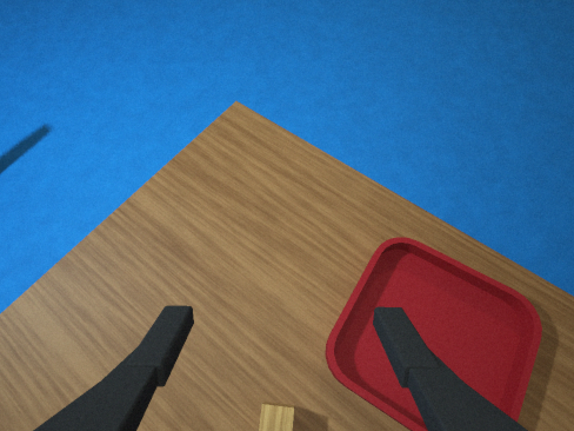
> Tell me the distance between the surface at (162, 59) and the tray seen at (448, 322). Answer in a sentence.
My estimate is 165.4 cm.
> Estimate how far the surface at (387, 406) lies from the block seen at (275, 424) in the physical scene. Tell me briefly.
roughly 11.7 cm
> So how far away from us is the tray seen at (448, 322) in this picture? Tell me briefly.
Close to 38.0 cm.
